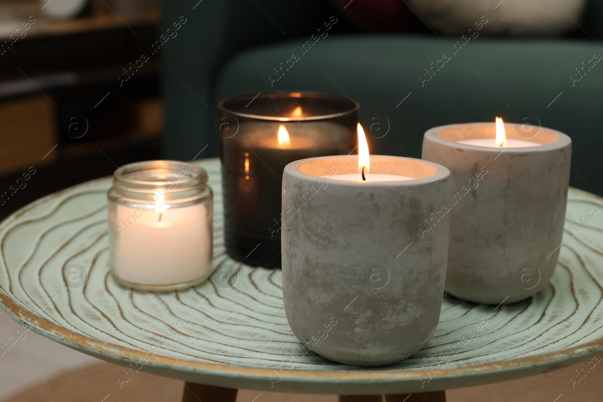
Relative to the camera, is the white wax seen at 163,245 nearer than the lit candle seen at 363,256?
Answer: nope
Along the viewing direction, how far away is the clear glass jar candle seen at 160,225? Spell it out.
Answer: fifty-three centimetres
depth check: the candle holder rim seen at 418,181 beyond the glass jar rim seen at 288,94?
Answer: nope
What's the distance between the smoked glass candle holder seen at 268,157 and the clear glass jar candle seen at 160,225? Spell it out.
Answer: eight centimetres
Does the camera see the smoked glass candle holder seen at 268,157 from a shorter distance than point 342,291?
Answer: nope
Which is closer to where the photo was taken from, point 602,225 or point 326,225?
Answer: point 326,225
how far away is point 96,276 from the camera in this shot
Spell it out.
Answer: fifty-three centimetres
